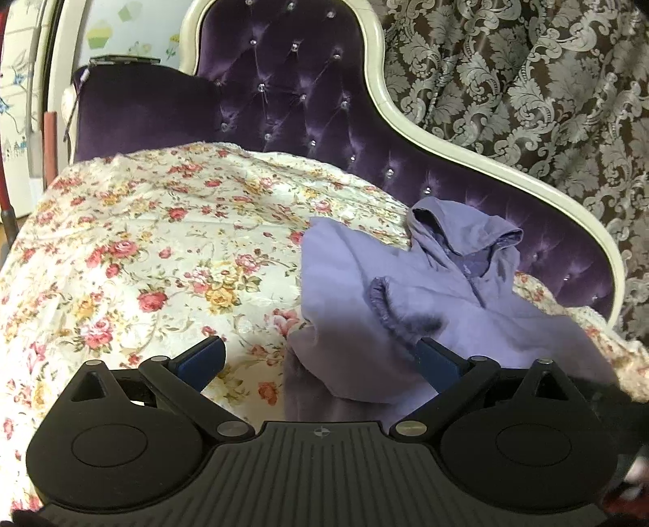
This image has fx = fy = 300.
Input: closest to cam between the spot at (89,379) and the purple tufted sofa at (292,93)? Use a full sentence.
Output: Checking the spot at (89,379) against the purple tufted sofa at (292,93), the one with less depth is the spot at (89,379).
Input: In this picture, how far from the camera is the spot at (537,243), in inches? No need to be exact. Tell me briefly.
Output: The depth of the spot at (537,243) is 20 inches.
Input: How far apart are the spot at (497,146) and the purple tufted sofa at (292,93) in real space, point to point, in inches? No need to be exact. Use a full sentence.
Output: Going straight from the spot at (497,146) to the purple tufted sofa at (292,93) covers 18 inches.
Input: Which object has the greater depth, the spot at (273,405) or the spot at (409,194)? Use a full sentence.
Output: Between the spot at (273,405) and the spot at (409,194), the object deeper in the scene is the spot at (409,194).
